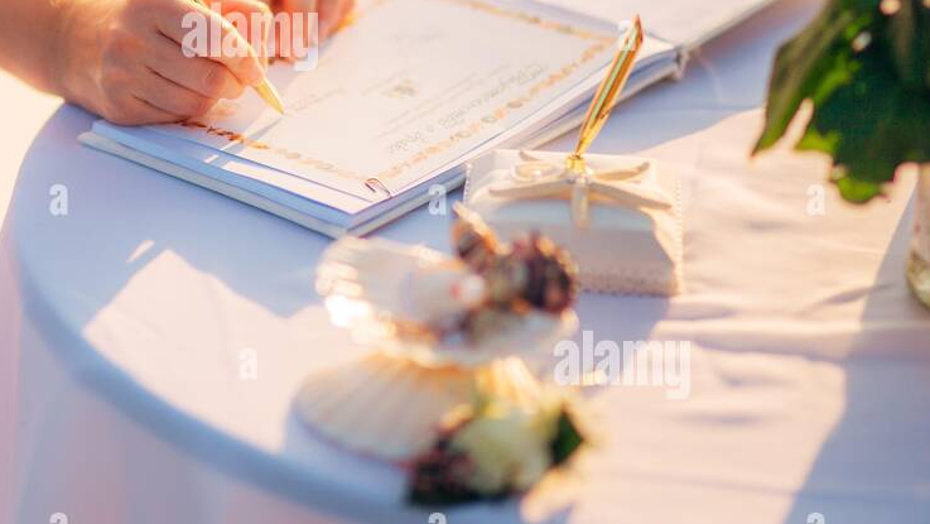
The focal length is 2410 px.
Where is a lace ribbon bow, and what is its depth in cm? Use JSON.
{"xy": [583, 186], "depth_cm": 89.8}
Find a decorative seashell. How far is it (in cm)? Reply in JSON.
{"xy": [399, 403], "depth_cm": 82.0}
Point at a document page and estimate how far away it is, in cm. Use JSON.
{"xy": [412, 87], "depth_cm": 102.7}
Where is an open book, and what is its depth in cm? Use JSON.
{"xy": [481, 48], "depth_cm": 105.4}
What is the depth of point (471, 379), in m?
0.822
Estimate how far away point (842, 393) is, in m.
0.849
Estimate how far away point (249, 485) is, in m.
0.830
